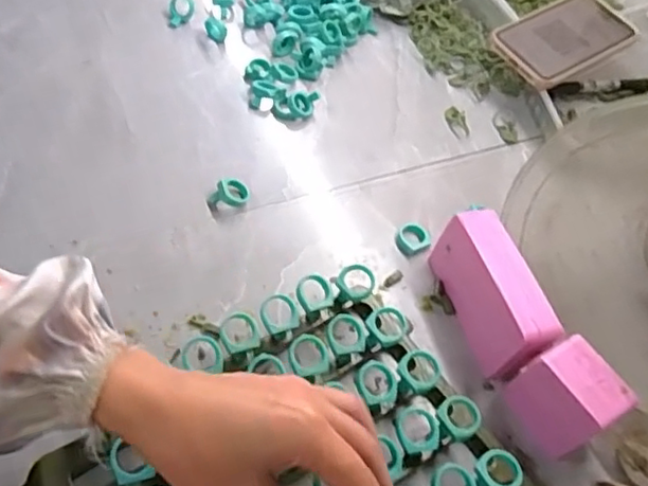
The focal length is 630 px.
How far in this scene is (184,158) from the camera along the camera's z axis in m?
0.57

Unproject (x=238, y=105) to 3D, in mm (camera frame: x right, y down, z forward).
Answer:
(-87, -139, 619)

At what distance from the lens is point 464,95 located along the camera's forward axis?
2.231ft

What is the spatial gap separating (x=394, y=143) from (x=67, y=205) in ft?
1.03

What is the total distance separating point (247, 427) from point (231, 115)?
370mm

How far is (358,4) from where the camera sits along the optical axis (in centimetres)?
69.7

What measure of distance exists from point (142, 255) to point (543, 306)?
299mm

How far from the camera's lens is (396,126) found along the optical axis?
0.64 meters

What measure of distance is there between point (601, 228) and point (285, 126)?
286 millimetres

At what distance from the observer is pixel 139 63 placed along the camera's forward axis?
2.043 feet

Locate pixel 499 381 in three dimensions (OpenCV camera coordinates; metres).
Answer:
(0.126, 0.100, 0.502)

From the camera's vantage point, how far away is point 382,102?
2.160 feet

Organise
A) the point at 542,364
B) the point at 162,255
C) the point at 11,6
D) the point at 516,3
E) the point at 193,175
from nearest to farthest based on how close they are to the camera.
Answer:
the point at 542,364 < the point at 162,255 < the point at 193,175 < the point at 11,6 < the point at 516,3

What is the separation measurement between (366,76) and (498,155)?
6.15 inches

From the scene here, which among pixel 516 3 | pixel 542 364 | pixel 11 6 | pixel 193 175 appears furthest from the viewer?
pixel 516 3

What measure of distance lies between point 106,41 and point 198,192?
0.22 meters

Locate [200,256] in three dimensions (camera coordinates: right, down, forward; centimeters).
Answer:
(-10.2, 1.0, 50.8)

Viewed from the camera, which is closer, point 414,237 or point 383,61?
point 414,237

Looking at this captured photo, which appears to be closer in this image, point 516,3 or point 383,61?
point 383,61

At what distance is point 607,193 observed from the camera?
52.3 cm

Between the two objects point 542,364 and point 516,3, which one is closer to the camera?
point 542,364

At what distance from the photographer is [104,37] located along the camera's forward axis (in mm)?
632

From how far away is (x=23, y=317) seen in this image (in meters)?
0.31
